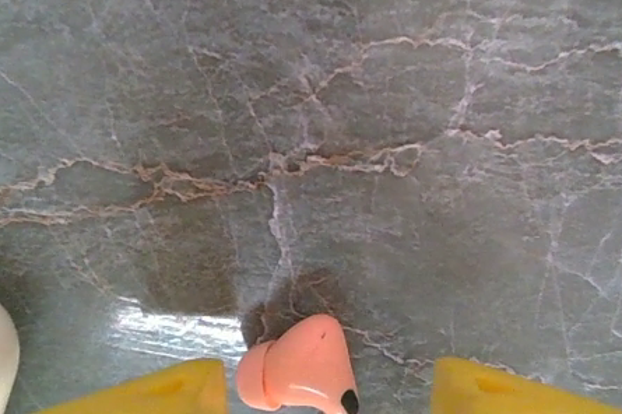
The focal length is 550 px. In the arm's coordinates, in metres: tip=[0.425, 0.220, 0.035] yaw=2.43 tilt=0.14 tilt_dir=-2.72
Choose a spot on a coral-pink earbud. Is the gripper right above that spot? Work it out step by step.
Coral-pink earbud: at (298, 369)
Going straight down, the gripper lands at: (327, 365)
Offset right in the picture ≈ -0.005 m
Offset up in the picture ≈ 0.000 m
Picture right, in the arm's axes = (cos(yaw), sin(yaw)) = (cos(2.43), sin(2.43)) = (-0.757, 0.653)
Picture up, in the arm's axes = (-sin(yaw), cos(yaw)) = (-0.653, -0.757)
Move = offset right × picture right + offset up × picture up = -0.005 × (-0.757, 0.653) + 0.000 × (-0.653, -0.757) = (0.004, -0.003) m
Target = tip + move = (0.425, 0.220) + (0.004, -0.003) = (0.429, 0.217) m
Length of the move = √(0.004² + (-0.003)²) = 0.005 m
Lined up (within 0.02 m)? 0.005 < 0.02, so yes
